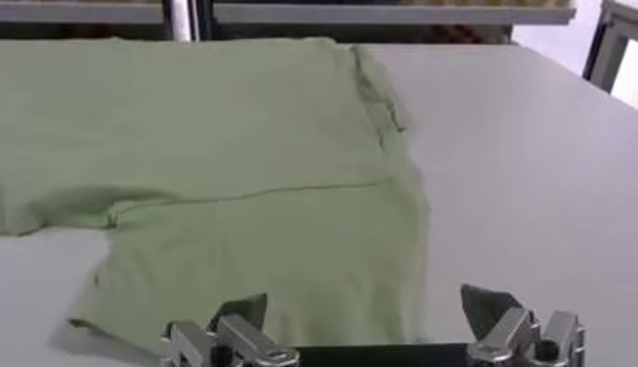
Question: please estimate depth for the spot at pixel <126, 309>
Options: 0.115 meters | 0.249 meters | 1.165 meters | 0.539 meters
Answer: 0.249 meters

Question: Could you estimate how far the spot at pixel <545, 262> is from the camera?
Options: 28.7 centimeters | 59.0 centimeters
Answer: 28.7 centimeters

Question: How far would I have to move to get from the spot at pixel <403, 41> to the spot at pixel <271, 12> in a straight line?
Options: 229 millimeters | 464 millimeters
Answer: 464 millimeters

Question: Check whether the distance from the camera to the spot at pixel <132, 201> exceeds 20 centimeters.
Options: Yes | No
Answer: Yes

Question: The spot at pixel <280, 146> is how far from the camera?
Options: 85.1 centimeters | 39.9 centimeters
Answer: 39.9 centimeters

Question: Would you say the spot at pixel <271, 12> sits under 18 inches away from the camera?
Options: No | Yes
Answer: No

